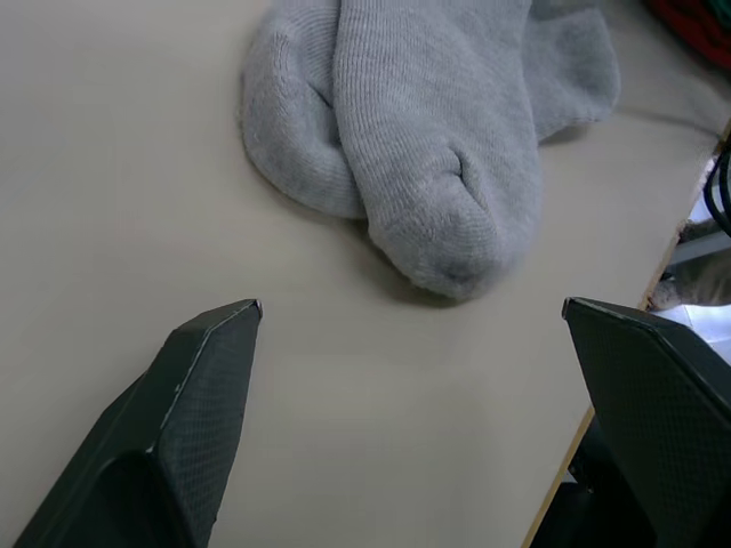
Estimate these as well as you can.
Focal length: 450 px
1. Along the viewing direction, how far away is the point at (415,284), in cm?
Maybe 12.4 centimeters.
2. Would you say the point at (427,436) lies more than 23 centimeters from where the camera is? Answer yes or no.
no
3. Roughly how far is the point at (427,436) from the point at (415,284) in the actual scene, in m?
Estimated: 0.040 meters.
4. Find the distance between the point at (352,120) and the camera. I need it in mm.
It's 118 millimeters away.
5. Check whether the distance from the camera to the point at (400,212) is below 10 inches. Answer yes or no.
yes
